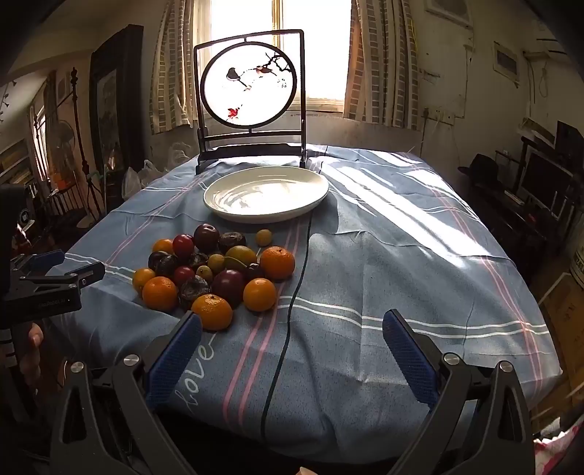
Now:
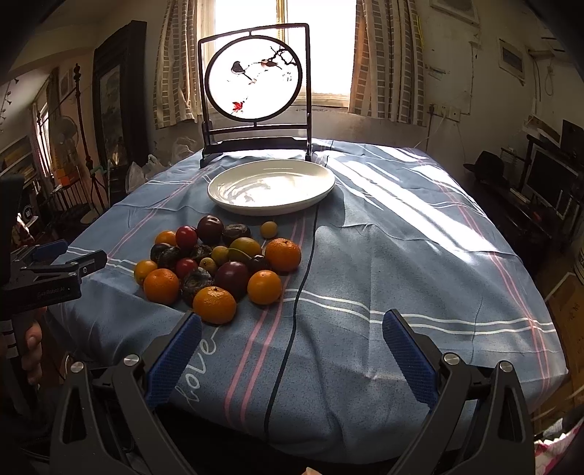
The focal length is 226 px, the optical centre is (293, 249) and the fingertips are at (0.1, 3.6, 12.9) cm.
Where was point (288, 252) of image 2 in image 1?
[282, 260]
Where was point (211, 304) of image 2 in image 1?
[208, 311]
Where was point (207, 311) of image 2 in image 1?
[204, 318]
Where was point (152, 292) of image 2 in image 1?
[151, 300]
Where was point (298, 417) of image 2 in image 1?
[292, 419]
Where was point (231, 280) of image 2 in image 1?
[227, 288]
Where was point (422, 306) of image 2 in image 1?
[413, 311]
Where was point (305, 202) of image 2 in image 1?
[299, 209]
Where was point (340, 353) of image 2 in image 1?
[332, 358]
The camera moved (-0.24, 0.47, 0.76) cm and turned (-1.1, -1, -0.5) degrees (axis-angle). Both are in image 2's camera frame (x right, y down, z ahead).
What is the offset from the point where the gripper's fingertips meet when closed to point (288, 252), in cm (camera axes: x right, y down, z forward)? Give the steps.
In image 1: (282, 260)
Lens distortion: small
Without the rotation = (282, 260) rotated by (1.1, 1, 0.5) degrees = (286, 256)
Shift in y = 256 - 252 = 4 px, too small to triangulate
Depth by eye ≈ 26.1 cm
Right of the camera = (x - centre x) · depth / focal length = (288 - 293) · 26.1 / 226 = -0.6 cm
Down from the camera = (y - centre y) · depth / focal length = (252 - 249) · 26.1 / 226 = 0.3 cm
Offset = (right, down, depth) - fingertips = (-0.6, 0.3, 26.1) - (0.1, 3.6, 12.9) = (-0.7, -3.3, 13.2) cm
Would the fingertips close on that exact spot? no
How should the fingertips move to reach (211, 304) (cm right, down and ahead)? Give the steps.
In image 1: (208, 311)
Lens distortion: small
Without the rotation = (208, 311) rotated by (1.1, 1, 0.5) degrees = (212, 305)
Shift in x = 212 - 211 = 1 px, too small to triangulate
Depth by eye ≈ 19.7 cm
Right of the camera ≈ -7.7 cm
Down from the camera ≈ 5.1 cm
Offset = (right, down, depth) - fingertips = (-7.7, 5.1, 19.7) - (0.1, 3.6, 12.9) = (-7.8, 1.5, 6.8) cm
Would the fingertips close on that exact spot? no
